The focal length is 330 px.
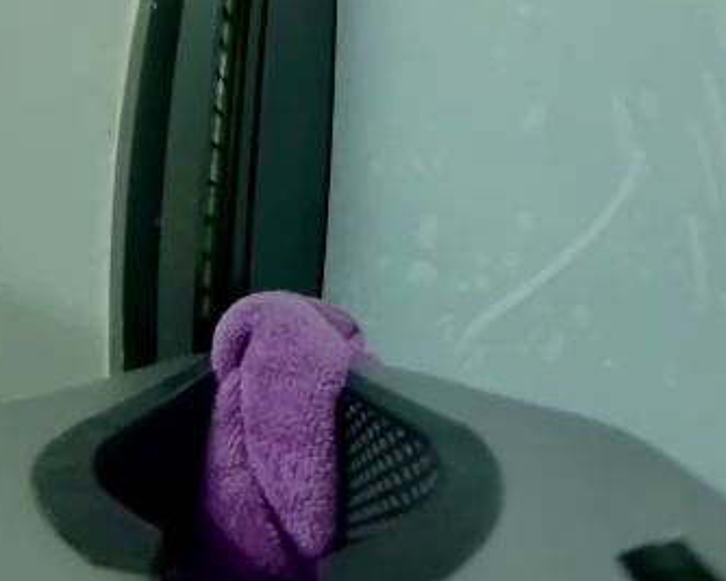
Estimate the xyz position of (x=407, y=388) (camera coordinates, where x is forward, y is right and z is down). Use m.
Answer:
(0.093, 0.012, 0.026)

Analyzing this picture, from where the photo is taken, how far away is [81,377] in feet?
0.56

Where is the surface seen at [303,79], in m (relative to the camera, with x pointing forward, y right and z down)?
(0.142, -0.026, -0.106)

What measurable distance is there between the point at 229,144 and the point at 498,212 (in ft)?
0.38

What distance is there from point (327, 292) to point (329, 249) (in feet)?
0.08

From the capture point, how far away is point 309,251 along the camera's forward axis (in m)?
0.17

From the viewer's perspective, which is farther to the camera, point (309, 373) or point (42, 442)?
point (309, 373)

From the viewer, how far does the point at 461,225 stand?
0.475 ft

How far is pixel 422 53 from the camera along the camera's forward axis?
13.4cm

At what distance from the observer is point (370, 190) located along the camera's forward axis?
16.4 cm

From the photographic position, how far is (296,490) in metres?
0.09

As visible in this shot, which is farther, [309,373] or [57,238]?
[57,238]

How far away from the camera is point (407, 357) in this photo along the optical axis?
169 millimetres

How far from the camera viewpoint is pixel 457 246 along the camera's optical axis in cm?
14.8

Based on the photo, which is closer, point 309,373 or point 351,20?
point 309,373

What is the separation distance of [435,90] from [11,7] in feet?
0.82

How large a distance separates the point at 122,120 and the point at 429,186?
17.6 centimetres

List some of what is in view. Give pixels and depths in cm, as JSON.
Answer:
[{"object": "bunched purple cloth", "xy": [277, 440], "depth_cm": 9.0}]
